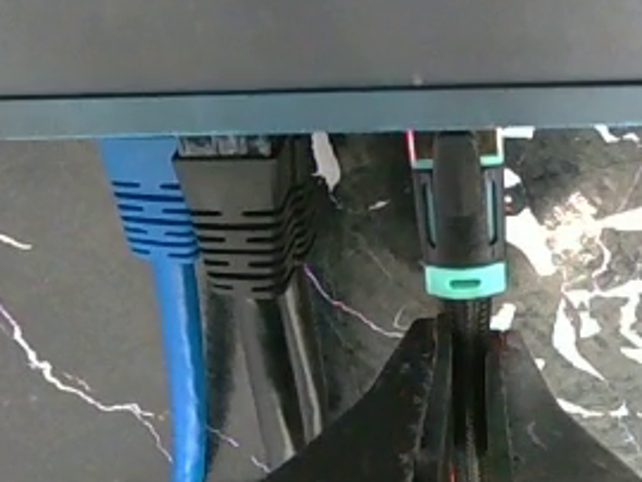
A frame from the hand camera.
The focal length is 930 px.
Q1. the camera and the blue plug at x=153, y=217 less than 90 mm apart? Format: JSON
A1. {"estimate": false}

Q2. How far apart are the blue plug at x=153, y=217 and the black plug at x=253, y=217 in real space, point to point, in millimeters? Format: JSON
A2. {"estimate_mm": 24}

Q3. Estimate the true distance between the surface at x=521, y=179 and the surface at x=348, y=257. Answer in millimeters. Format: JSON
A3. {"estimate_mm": 33}

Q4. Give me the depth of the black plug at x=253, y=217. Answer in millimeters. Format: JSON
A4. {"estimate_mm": 121}

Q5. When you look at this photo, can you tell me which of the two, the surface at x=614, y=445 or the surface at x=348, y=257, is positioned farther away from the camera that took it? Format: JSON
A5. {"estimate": "surface at x=348, y=257"}

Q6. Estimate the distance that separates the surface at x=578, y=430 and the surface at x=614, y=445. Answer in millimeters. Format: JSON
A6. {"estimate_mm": 5}

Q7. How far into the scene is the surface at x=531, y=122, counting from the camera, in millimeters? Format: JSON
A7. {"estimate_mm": 97}

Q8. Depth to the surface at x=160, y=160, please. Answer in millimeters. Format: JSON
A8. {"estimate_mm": 132}

